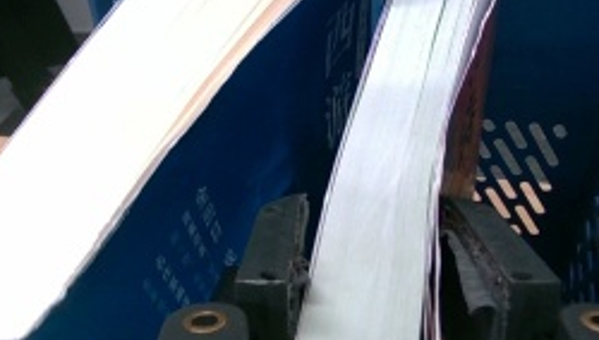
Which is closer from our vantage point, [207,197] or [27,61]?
[207,197]

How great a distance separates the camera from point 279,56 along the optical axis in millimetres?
137

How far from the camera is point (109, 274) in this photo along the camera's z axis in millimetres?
91

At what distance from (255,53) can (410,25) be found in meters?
0.037

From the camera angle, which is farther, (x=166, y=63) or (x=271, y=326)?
(x=166, y=63)

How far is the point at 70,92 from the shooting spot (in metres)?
0.123

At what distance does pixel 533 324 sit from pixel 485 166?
0.685 feet

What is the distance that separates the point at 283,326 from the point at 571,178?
0.746ft

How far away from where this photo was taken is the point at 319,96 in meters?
0.177

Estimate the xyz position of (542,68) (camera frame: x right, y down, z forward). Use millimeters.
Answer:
(104, -43, 219)

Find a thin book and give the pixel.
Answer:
(377, 276)

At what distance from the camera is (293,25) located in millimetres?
139

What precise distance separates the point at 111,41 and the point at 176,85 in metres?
0.031

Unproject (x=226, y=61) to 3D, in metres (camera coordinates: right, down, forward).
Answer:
(-0.016, -0.025, 0.121)

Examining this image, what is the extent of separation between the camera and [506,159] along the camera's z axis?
259 mm

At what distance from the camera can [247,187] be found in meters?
0.140

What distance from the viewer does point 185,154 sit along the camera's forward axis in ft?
0.354

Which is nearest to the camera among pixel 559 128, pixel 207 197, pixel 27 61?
pixel 207 197

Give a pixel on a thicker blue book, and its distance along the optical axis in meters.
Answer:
(132,132), 0.108 meters
